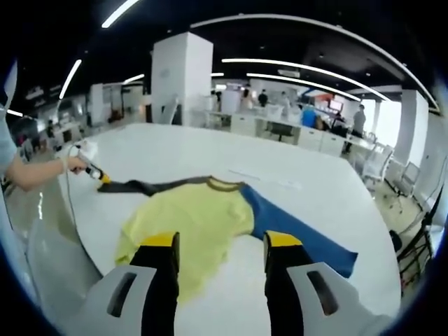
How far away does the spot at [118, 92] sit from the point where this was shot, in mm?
5077
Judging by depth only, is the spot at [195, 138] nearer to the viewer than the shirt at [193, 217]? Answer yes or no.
No.
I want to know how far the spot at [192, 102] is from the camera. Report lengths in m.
2.901
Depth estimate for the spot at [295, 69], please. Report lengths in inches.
178.0
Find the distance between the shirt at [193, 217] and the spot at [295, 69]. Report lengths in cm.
666.0
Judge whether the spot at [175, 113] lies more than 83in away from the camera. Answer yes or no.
Yes.
